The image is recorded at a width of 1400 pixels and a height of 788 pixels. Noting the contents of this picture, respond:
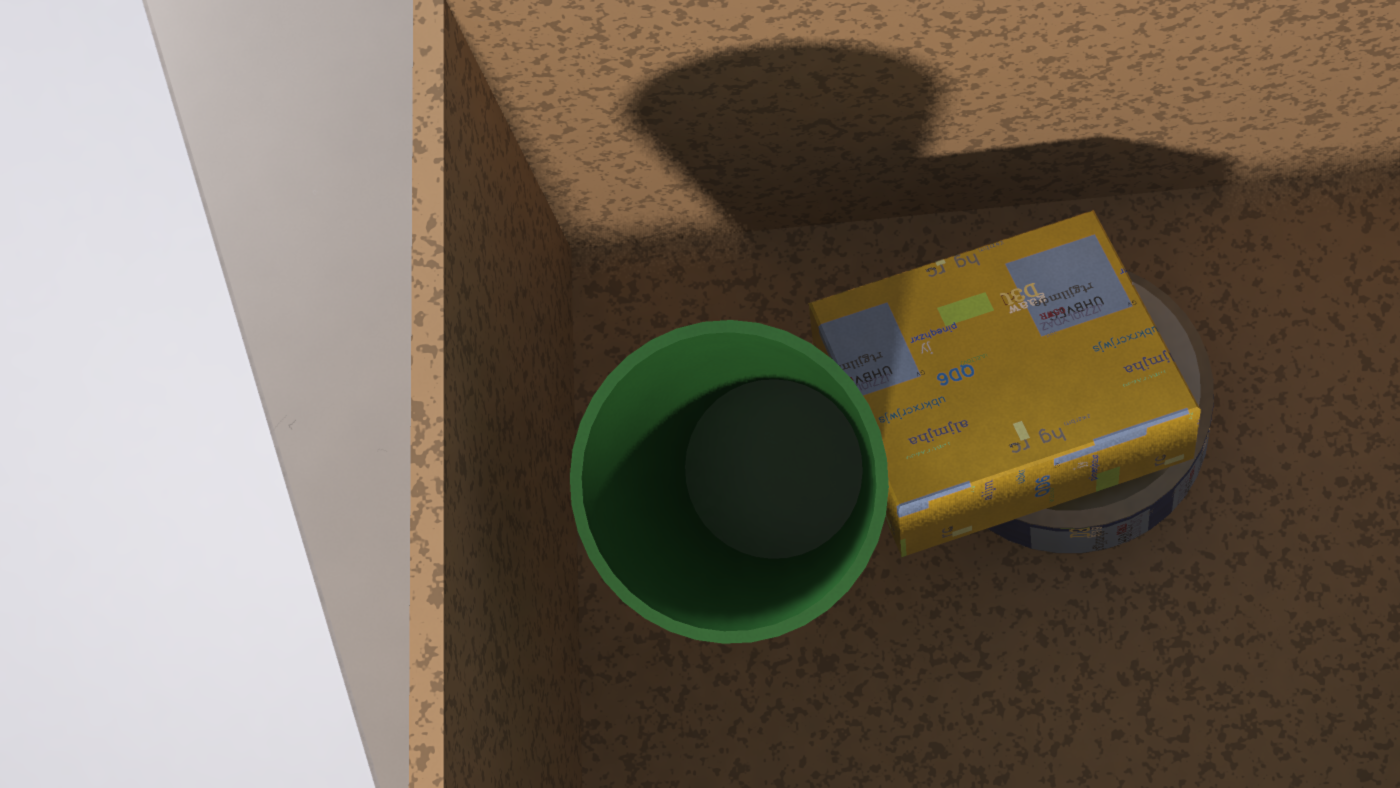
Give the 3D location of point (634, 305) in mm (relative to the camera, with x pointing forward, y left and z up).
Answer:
(760, 21, 29)

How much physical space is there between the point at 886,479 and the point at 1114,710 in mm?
164

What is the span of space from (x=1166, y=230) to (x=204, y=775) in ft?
3.011

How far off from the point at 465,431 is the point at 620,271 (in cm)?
17.9

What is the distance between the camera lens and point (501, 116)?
0.677 m

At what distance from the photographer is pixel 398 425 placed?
762 mm

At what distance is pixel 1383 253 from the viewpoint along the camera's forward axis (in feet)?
2.388

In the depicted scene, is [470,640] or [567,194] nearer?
[470,640]

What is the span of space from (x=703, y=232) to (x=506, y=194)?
10.5 cm

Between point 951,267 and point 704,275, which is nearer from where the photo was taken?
point 951,267

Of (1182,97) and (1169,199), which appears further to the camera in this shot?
(1169,199)

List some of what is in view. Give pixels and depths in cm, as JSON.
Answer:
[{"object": "cup", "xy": [729, 481], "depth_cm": 64.9}]

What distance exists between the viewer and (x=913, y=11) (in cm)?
63.3

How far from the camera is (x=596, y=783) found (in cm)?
70.8

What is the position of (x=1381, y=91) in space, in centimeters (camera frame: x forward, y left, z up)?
(68.7, -20.0, 8.9)

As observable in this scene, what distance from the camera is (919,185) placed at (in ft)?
2.412

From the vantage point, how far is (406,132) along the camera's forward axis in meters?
0.798

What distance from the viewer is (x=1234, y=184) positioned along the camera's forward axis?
2.438 ft
